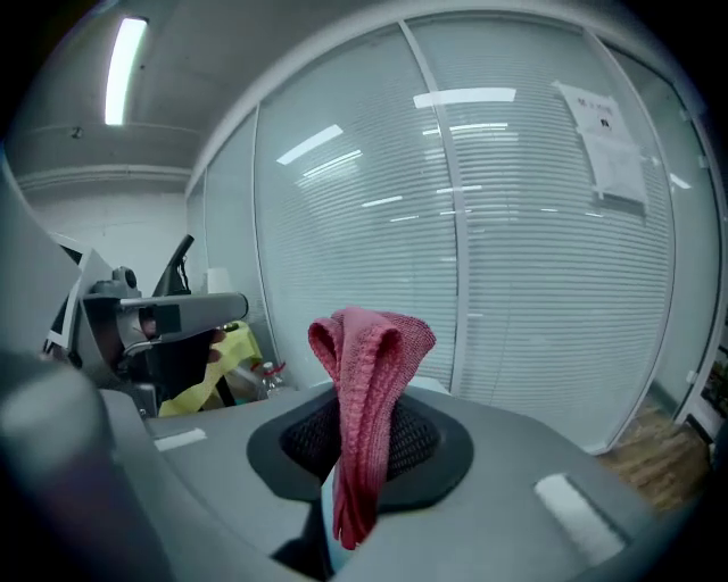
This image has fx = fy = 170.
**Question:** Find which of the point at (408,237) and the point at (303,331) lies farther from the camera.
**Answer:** The point at (303,331)

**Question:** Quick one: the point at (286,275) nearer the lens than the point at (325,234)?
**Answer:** No

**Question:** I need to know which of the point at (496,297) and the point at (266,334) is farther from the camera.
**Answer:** The point at (266,334)

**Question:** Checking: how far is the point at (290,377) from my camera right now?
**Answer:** Approximately 1199 millimeters

